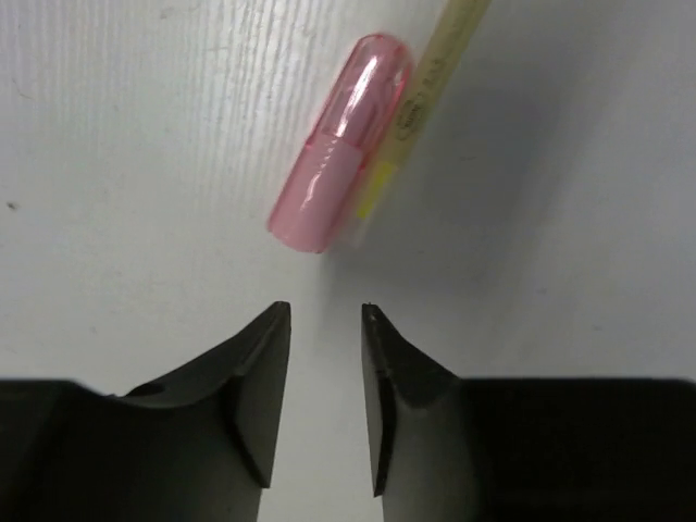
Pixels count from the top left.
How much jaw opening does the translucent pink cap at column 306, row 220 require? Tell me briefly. About 2.2 cm across.
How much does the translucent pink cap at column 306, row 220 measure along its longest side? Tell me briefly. Probably 8.5 cm.
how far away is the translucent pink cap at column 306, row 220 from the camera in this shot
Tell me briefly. Somewhere near 17.0 cm.
